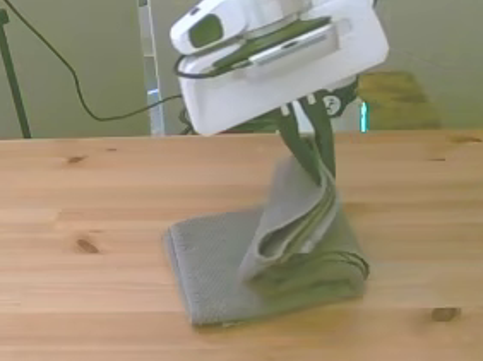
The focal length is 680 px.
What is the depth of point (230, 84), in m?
0.623
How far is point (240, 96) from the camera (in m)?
0.628
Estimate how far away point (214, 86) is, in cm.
62.1
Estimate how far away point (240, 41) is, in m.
0.610
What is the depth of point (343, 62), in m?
0.633
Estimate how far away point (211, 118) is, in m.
0.630
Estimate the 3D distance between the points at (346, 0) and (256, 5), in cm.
9.2
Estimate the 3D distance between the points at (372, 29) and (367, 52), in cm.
2.1
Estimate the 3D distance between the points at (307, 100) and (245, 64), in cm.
7.1
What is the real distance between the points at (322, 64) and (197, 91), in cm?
11.9
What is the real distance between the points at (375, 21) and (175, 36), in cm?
18.6
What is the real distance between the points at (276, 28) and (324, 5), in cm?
5.2
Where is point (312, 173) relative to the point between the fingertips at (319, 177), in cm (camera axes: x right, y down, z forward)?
-0.9, -0.3, -1.5
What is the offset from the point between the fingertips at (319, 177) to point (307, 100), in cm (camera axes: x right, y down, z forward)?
-1.7, -7.3, -4.1
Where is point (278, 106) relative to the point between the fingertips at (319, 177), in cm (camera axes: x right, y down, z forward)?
-4.5, -6.6, -4.3
